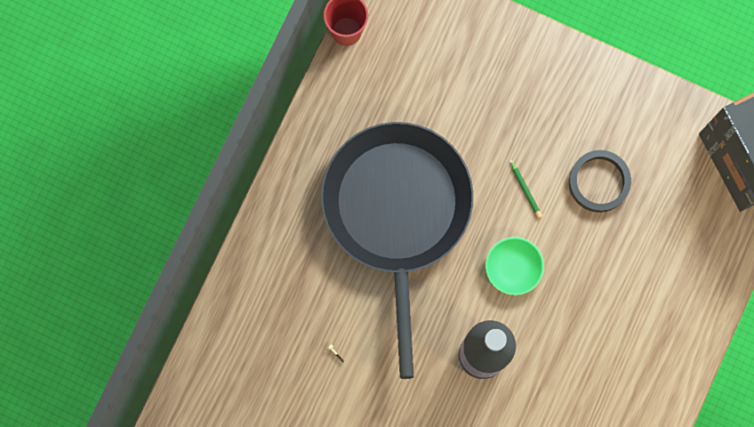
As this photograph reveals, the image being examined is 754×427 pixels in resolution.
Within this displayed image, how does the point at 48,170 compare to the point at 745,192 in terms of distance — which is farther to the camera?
the point at 48,170

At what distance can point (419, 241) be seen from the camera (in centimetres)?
293.9

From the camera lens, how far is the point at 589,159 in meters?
2.945

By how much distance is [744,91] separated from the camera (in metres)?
3.782

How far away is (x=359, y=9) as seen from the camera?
2.928 m

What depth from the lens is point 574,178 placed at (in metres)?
2.936

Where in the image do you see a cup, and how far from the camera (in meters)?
(346, 20), 2.992 meters

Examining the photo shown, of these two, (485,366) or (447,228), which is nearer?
(485,366)

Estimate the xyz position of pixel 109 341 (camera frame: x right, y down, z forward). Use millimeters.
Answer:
(-534, 255, 3697)

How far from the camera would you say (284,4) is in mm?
3802

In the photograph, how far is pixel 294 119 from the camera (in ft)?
9.747

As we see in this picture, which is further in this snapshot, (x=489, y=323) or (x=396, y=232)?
(x=396, y=232)

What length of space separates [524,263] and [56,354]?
1173mm

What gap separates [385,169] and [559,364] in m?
0.414

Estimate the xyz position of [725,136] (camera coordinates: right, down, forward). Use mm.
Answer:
(533, -117, 2825)

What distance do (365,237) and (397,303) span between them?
0.419 feet

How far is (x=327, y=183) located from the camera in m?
2.918

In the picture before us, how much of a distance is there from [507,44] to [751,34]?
98.7cm

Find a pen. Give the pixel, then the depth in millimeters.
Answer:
(526,190), 2947 millimeters
